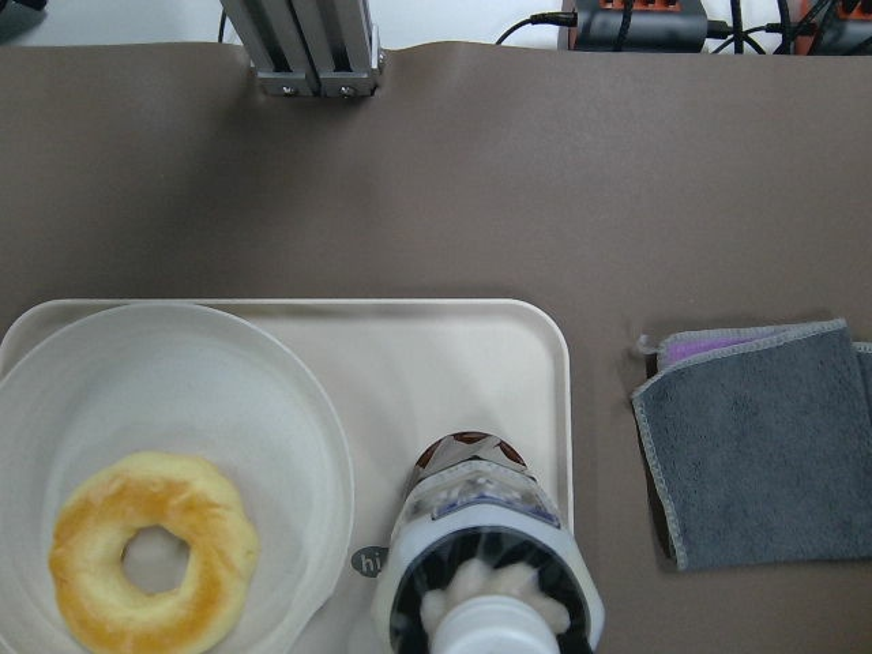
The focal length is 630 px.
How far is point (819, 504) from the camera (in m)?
0.34
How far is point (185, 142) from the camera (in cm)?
36.6
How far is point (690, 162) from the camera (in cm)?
36.9
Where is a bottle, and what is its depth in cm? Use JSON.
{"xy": [485, 572], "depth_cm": 19.3}
